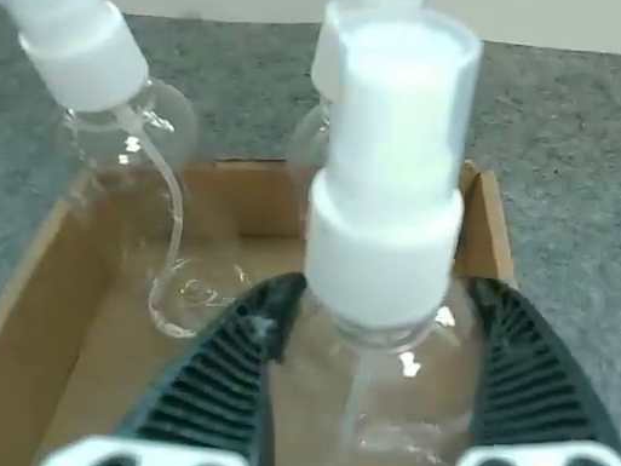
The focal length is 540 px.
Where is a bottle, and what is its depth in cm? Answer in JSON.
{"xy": [128, 126], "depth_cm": 13.8}
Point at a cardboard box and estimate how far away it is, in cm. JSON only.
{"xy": [78, 350], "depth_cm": 19.2}
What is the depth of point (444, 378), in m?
0.10
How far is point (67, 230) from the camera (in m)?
0.19
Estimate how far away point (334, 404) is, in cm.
9.9
